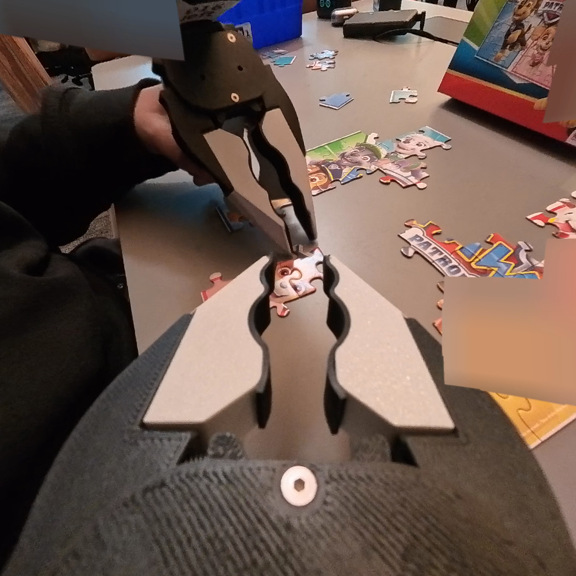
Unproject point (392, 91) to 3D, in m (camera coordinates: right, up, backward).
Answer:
(0.148, 0.275, -0.402)

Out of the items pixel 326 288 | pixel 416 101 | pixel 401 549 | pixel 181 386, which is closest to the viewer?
pixel 401 549

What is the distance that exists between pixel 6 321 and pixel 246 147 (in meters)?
0.187

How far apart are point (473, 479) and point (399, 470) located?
0.015 meters

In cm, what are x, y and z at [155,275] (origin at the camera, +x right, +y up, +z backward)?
(-10.8, 1.1, -24.6)

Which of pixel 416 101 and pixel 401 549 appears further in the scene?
pixel 416 101

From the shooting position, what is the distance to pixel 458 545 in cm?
4.3

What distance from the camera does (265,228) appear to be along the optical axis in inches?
8.72

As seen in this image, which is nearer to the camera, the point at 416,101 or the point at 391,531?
the point at 391,531

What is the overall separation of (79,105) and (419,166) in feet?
1.025

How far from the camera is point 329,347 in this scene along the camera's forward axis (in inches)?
7.39

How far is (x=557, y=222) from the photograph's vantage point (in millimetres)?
225

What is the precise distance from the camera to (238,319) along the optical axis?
0.093 metres

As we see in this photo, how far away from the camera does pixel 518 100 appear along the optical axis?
0.940 feet

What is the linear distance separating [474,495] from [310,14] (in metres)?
0.991

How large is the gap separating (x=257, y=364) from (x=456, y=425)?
0.158 feet

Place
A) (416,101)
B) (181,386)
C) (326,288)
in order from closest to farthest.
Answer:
1. (181,386)
2. (326,288)
3. (416,101)

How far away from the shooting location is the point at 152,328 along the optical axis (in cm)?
21.4

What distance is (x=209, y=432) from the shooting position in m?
0.064

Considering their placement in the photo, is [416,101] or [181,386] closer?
[181,386]

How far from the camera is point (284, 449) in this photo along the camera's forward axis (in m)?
0.157

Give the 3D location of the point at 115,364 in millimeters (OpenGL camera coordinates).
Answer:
(-121, -54, -213)

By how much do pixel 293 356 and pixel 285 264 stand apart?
0.260ft
